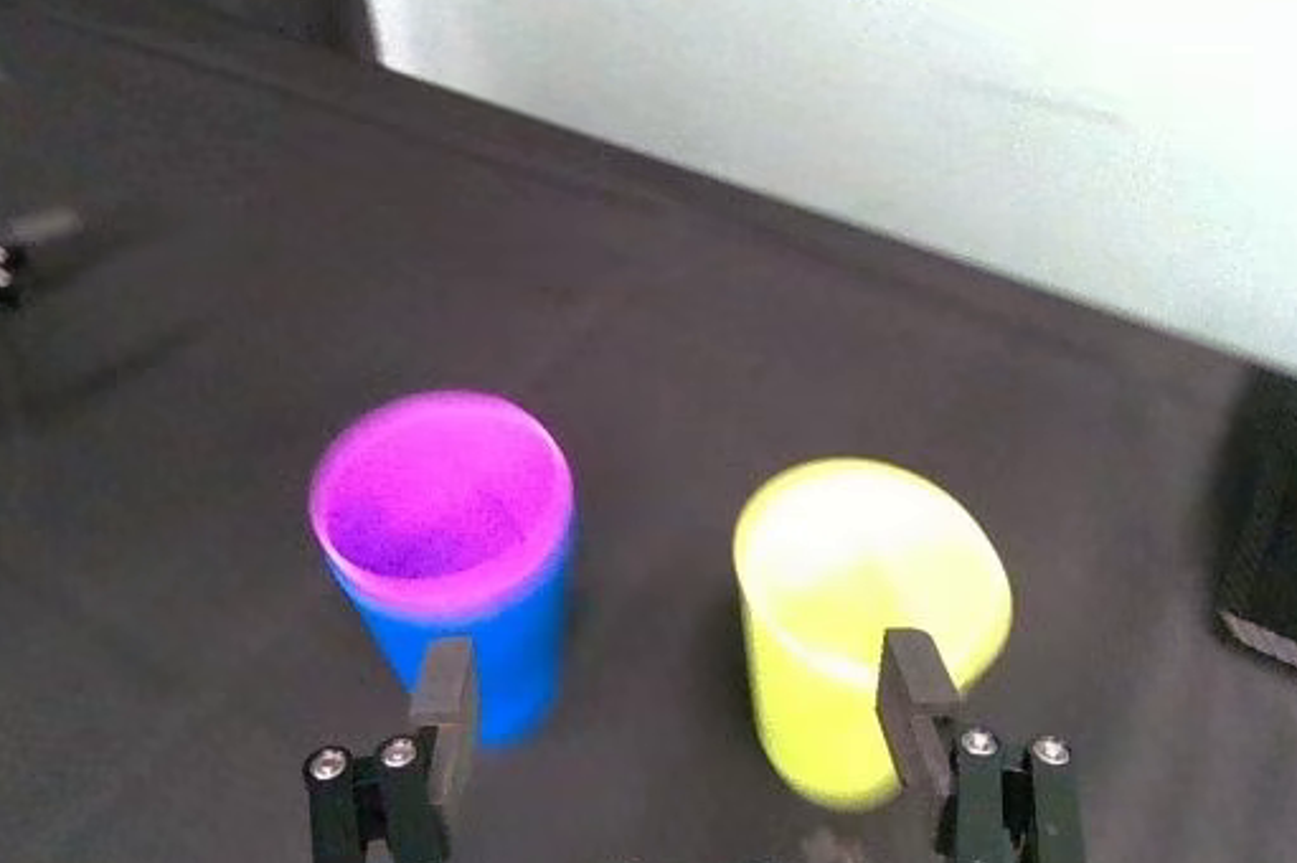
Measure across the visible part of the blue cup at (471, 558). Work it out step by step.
Physical span: about 6.1 cm
Endpoints: (365, 626), (571, 496)
Span in pixels = sqrt((571 - 365)^2 + (626 - 496)^2) = 244 px
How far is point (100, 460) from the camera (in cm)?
39.2
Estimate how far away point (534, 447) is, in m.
0.27
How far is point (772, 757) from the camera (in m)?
0.29
